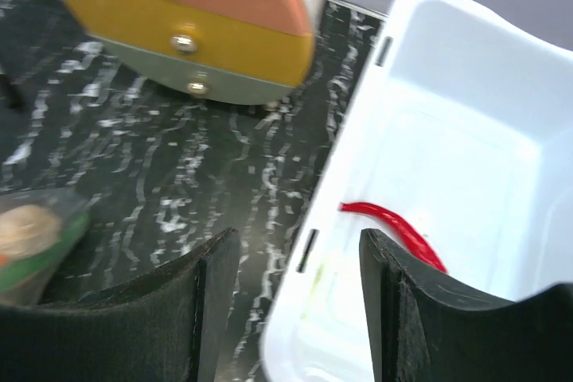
The approach-axis offset between the TCP and the beige bulb is 8.7 cm.
